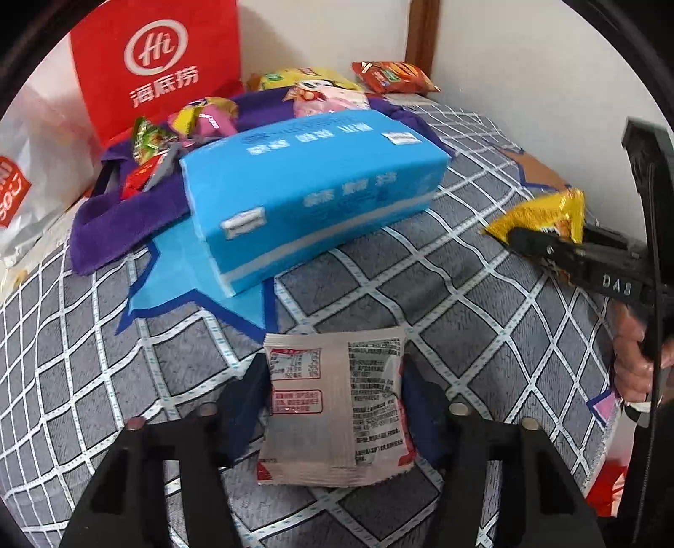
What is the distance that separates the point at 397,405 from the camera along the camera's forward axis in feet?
0.31

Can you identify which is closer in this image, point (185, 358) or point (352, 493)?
point (352, 493)

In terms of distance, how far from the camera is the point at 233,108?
212 millimetres

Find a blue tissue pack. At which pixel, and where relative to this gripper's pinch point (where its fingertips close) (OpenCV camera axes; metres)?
(316,190), offset (-0.007, -0.082, -0.018)

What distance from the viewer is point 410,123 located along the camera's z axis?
209mm

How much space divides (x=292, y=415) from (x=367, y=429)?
0.098 ft

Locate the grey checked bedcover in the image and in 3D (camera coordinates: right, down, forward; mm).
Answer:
(421, 295), at (52, 2, 144)

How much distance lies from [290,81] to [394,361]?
0.42 m

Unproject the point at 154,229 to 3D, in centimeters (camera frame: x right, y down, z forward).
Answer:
(-13.1, -4.7, 15.5)

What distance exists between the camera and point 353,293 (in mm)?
144

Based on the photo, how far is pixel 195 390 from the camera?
0.361 feet

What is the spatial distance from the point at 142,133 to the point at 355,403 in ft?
1.01

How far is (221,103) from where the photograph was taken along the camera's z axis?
189 mm

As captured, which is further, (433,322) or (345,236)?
(345,236)

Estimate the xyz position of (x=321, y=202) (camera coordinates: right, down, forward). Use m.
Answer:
(-0.005, -0.043, 0.118)

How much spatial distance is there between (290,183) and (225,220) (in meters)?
0.03

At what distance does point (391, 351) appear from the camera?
0.11 m

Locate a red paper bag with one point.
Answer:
[156, 72]

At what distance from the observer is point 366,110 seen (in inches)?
6.48

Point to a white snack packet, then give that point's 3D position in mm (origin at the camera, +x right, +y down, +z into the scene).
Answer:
(337, 401), at (2, 43, 96)

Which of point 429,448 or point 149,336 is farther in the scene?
point 149,336
